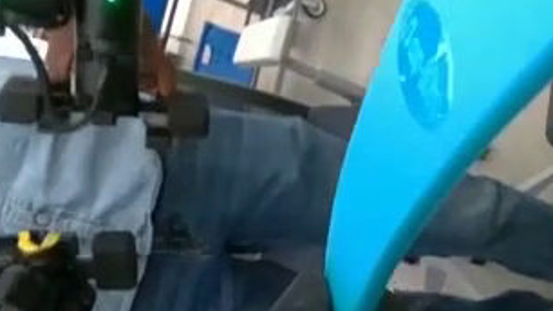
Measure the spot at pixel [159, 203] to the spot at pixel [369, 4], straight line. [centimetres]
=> Estimated: 224.8cm.
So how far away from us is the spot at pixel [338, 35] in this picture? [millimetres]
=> About 2961mm.
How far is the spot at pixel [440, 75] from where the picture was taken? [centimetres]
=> Maybe 6.5cm.
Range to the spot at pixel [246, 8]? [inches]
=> Somewhere near 140.0in.
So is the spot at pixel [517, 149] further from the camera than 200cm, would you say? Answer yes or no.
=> No.
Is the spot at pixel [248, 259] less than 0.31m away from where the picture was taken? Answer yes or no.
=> No.
